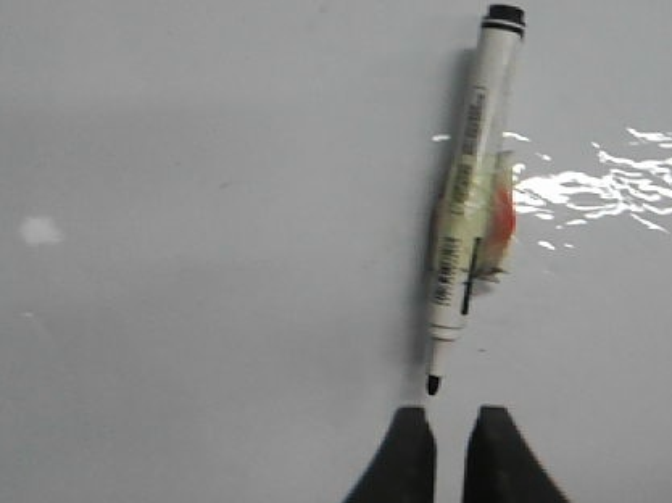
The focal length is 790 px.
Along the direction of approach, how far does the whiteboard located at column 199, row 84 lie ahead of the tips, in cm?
18.4 cm more.

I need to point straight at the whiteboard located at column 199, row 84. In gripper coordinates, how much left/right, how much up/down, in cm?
The in-plane displacement from the gripper axis to the whiteboard located at column 199, row 84 amounts to 8.6 cm to the left and 2.4 cm up.

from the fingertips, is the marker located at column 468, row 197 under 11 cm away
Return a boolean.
false

